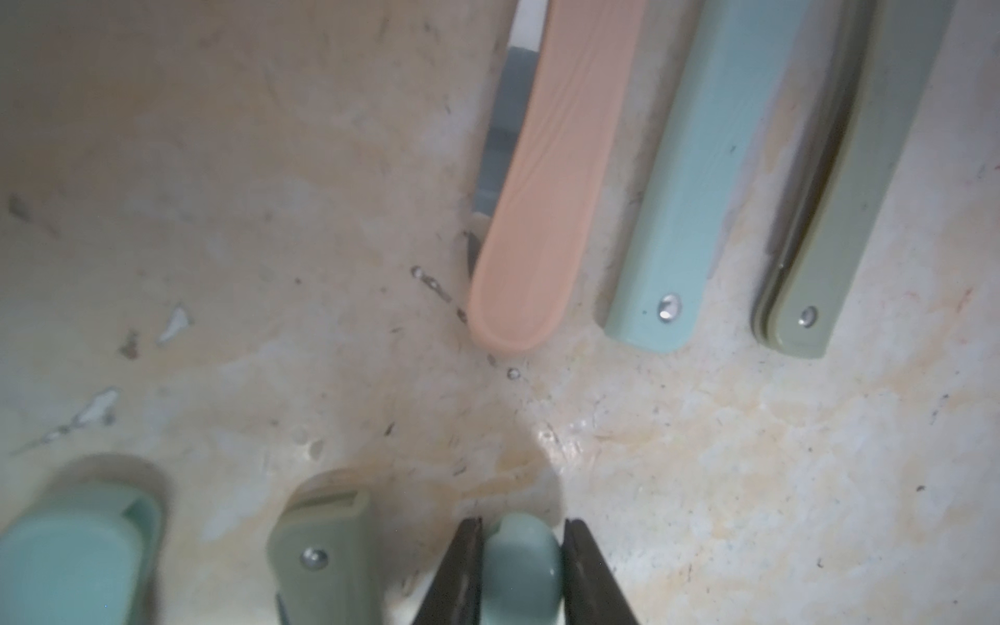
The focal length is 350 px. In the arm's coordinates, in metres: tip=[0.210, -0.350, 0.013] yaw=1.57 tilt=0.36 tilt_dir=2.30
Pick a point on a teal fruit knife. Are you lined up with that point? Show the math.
Teal fruit knife: at (519, 573)
Where the gripper would land: (508, 523)
Error right in the image ≈ -0.002 m
Error up in the image ≈ 0.001 m
Image right, in the arm's axes = (cos(yaw), sin(yaw)) = (cos(1.57), sin(1.57)) = (0.001, 1.000)
Image up, in the arm's axes = (-sin(yaw), cos(yaw)) = (-1.000, 0.001)
Move = error right × image right + error up × image up = -0.002 × (0.001, 1.000) + 0.001 × (-1.000, 0.001) = (-0.001, -0.002) m
Goal = tip + move = (0.210, -0.350) + (-0.001, -0.002) = (0.209, -0.352) m
Distance to move = √((-0.001)² + (-0.002)²) = 0.002 m
Lined up (within 0.02 m)? 0.002 < 0.02, so yes
